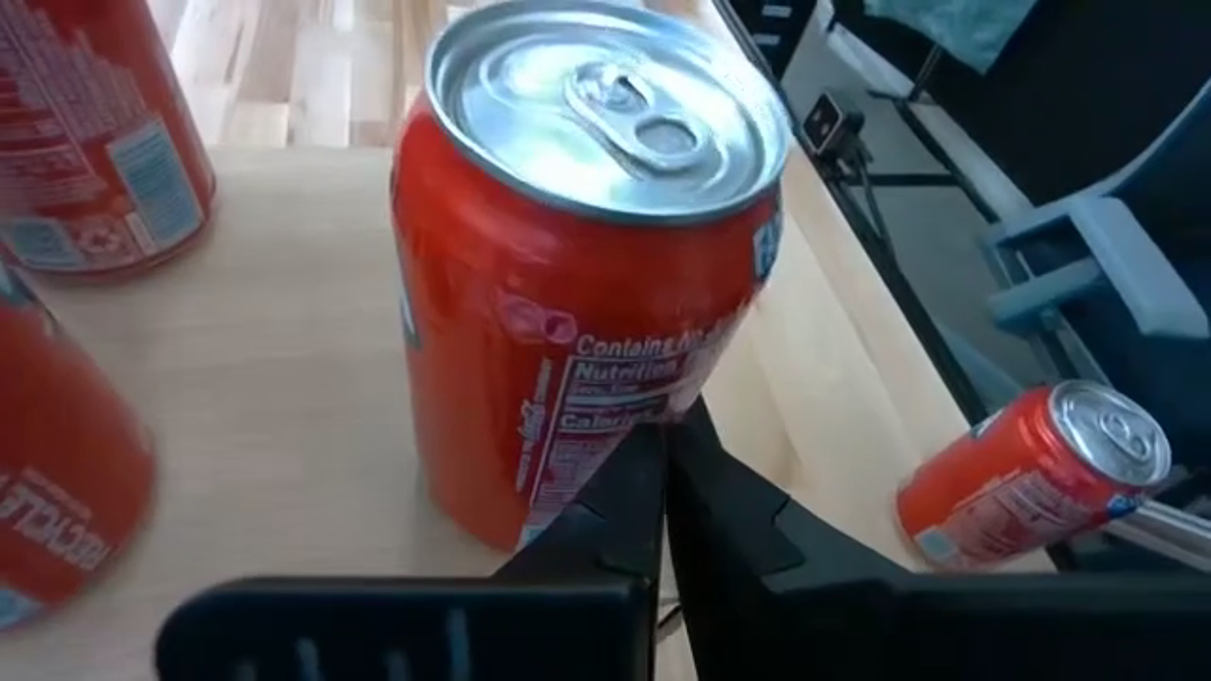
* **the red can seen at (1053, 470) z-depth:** 27 cm
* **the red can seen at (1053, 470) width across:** 7 cm
